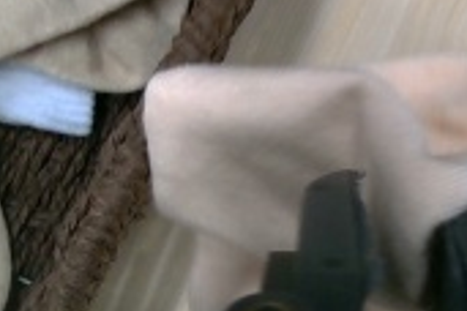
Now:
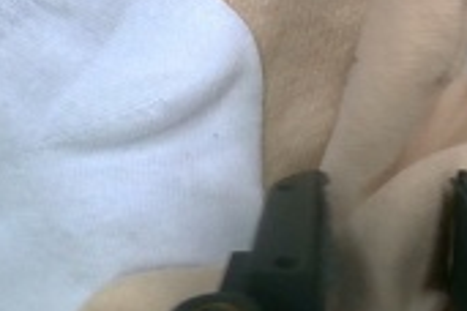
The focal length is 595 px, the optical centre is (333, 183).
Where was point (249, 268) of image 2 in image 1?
on the gripper
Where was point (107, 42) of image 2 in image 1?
out of view
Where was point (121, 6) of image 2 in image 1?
out of view
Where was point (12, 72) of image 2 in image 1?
out of view
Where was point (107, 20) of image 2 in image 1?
out of view
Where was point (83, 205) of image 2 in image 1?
out of view
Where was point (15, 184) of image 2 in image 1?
out of view
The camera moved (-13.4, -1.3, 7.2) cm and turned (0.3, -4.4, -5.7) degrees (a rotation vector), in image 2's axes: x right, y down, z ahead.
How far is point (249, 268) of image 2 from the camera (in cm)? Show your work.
In image 1: it moves with the camera, so can't triangulate
Depth ≈ 7.5 cm
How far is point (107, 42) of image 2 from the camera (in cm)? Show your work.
In image 1: out of view, so can't triangulate
Depth ≈ 10.9 cm
